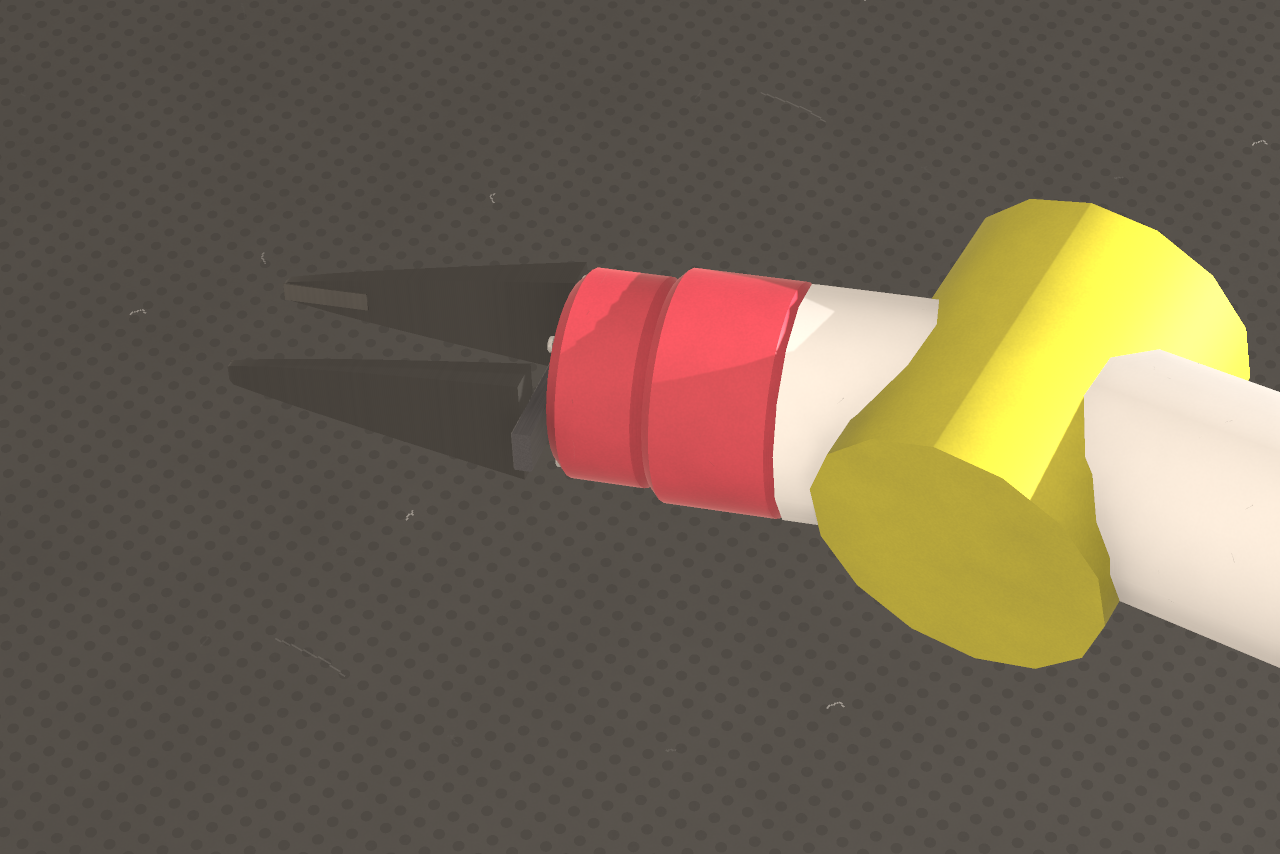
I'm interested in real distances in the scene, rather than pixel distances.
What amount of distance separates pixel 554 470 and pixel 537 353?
27.8 cm

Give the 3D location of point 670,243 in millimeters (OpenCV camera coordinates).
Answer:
(13, -78, 1349)

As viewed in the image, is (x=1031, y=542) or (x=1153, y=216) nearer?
(x=1031, y=542)

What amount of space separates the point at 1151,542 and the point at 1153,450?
25 mm

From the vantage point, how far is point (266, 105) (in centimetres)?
139.9

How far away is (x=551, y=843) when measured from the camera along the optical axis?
1177 mm

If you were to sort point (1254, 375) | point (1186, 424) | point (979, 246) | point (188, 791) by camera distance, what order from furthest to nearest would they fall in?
point (1254, 375) > point (188, 791) > point (979, 246) > point (1186, 424)

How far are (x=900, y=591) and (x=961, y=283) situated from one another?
9.3cm

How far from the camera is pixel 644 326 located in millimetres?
941

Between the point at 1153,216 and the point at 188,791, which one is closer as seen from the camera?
the point at 188,791

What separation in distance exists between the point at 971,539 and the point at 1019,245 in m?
0.091

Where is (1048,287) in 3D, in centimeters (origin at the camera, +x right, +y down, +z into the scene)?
(11.7, -4.0, 91.3)

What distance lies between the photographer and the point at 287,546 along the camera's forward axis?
4.128 feet

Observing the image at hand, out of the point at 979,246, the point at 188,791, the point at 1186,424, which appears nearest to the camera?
the point at 1186,424

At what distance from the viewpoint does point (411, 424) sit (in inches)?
37.99

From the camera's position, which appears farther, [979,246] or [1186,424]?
[979,246]

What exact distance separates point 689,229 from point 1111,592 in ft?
1.603

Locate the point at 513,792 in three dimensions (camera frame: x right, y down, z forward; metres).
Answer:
(-0.047, 0.137, 1.190)

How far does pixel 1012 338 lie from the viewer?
902mm

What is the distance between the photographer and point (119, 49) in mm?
1420

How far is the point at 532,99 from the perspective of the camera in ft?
4.592

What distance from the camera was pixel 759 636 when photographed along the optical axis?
4.037 feet

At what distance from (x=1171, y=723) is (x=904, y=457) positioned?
0.355 metres
